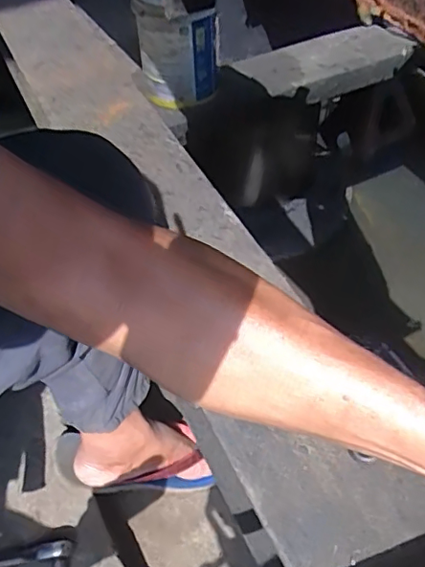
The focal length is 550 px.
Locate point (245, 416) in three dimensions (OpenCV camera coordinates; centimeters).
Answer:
(1.9, 7.5, 30.3)

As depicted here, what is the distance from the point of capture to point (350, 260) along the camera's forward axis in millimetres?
1060

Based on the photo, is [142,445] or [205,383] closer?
[205,383]

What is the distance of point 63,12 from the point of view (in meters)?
0.903

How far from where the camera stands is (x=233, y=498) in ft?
1.645

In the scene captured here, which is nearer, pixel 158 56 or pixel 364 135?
pixel 158 56

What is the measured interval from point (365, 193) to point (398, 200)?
6.8cm

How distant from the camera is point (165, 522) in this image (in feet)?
2.400

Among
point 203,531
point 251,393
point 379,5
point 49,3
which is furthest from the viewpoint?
point 49,3

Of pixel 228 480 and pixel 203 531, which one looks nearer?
pixel 228 480

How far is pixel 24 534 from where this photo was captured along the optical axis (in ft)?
2.156

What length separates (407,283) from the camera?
1.021 meters

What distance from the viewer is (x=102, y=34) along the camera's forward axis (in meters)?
0.887

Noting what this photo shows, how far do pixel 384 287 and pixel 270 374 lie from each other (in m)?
0.798

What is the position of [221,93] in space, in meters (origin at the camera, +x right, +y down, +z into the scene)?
(0.012, -0.256, 0.768)

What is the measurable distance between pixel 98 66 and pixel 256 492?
63.2cm

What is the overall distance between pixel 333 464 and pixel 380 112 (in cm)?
93.8

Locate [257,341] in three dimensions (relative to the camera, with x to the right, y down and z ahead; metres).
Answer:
(0.024, 0.031, 0.287)

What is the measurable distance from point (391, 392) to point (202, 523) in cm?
54.1

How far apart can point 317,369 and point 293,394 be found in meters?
0.018

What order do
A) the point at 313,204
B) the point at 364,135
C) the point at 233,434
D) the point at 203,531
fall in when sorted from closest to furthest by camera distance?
the point at 233,434, the point at 203,531, the point at 313,204, the point at 364,135

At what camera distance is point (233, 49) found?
1.189 ft

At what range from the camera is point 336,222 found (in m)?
1.104
